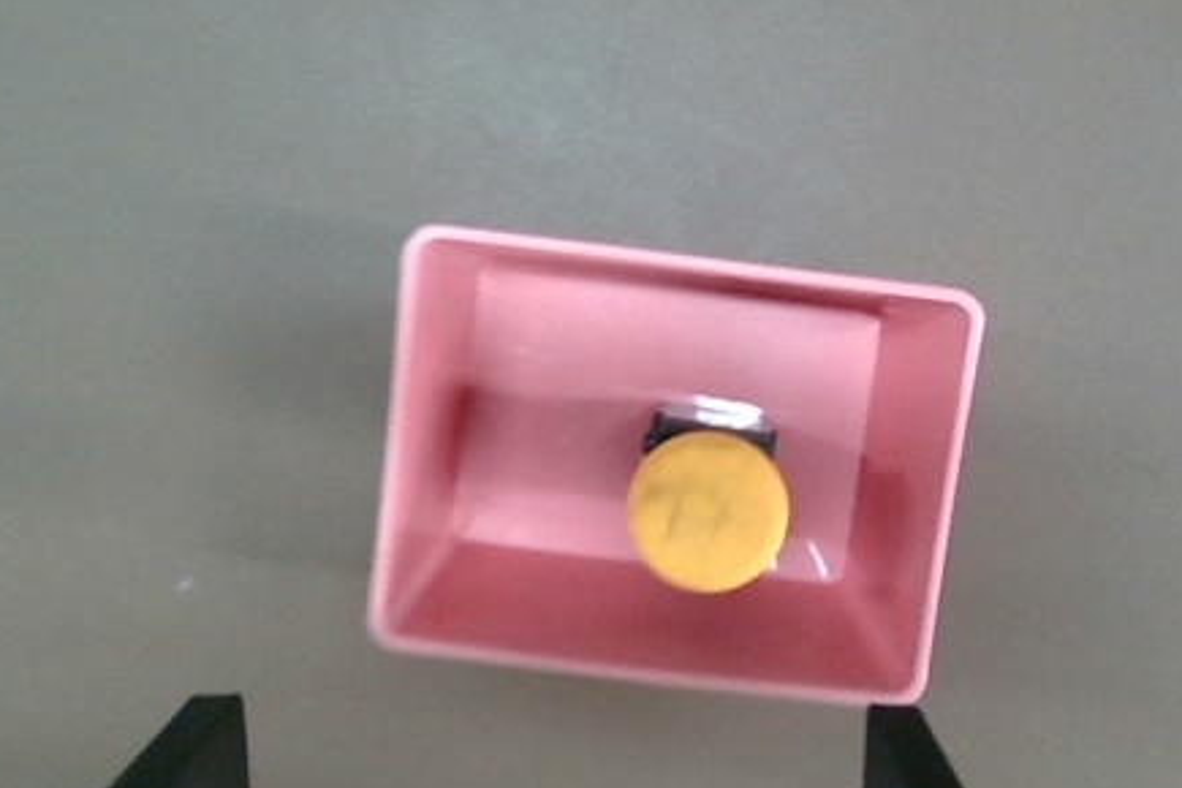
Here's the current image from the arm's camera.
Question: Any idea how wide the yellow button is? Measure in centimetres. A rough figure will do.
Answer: About 4 cm

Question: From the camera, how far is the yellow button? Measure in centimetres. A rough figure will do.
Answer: About 25 cm

